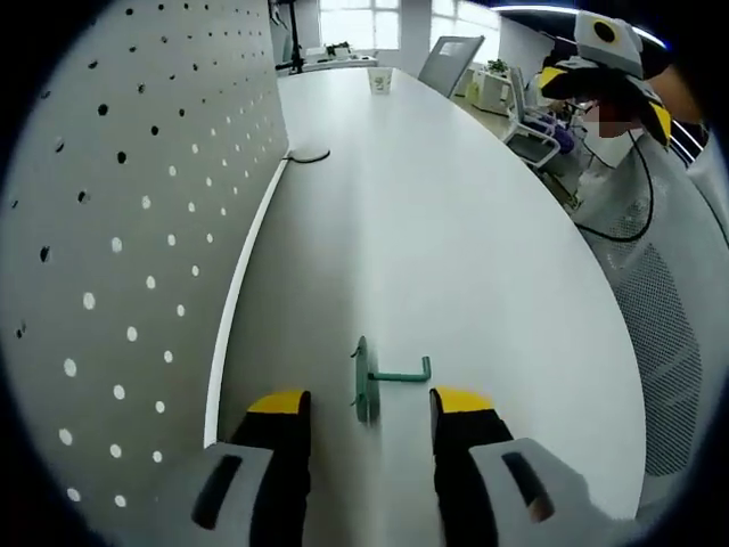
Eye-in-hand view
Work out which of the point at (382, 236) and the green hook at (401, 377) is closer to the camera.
the green hook at (401, 377)
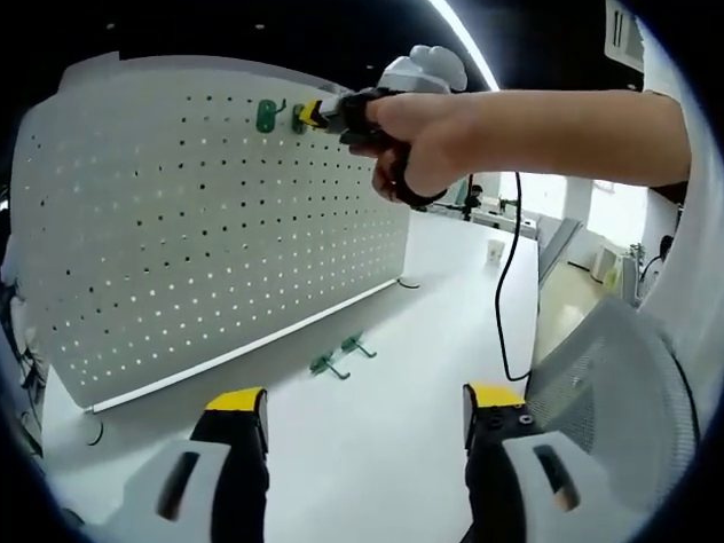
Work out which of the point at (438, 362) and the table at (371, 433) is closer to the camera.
the table at (371, 433)
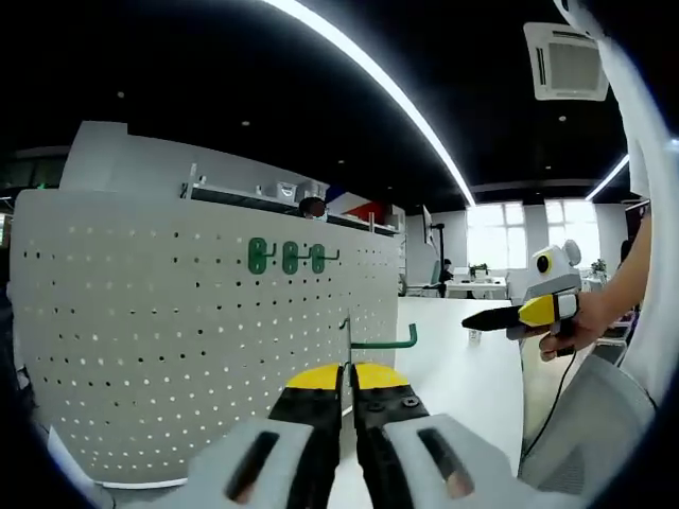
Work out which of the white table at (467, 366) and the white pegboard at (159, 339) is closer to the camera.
the white pegboard
